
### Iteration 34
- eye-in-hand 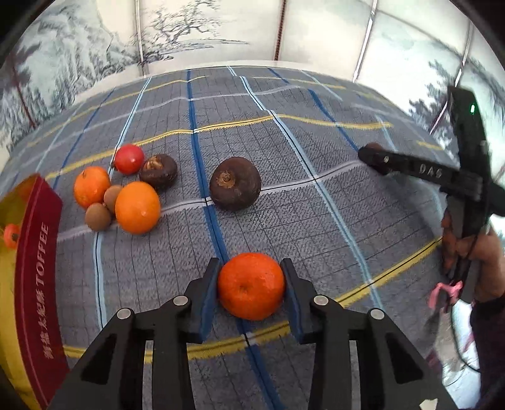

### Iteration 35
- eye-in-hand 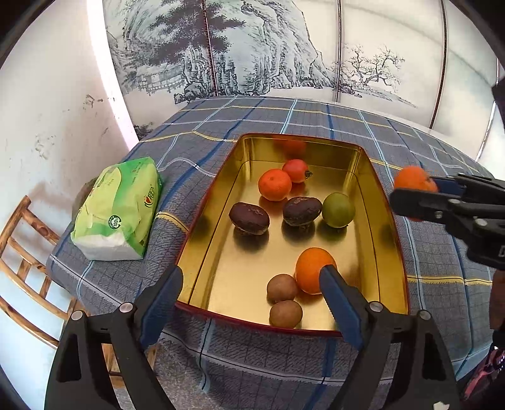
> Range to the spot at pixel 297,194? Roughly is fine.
Approximately 243 mm
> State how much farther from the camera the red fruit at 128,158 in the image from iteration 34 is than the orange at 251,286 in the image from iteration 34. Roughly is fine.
Approximately 61 mm
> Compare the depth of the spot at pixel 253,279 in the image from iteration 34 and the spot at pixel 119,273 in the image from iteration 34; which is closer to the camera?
The spot at pixel 253,279 in the image from iteration 34
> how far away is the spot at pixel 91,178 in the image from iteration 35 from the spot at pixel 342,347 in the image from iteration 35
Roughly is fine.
Approximately 1057 mm
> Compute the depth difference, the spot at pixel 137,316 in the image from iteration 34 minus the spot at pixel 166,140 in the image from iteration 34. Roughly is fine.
Approximately -135 mm
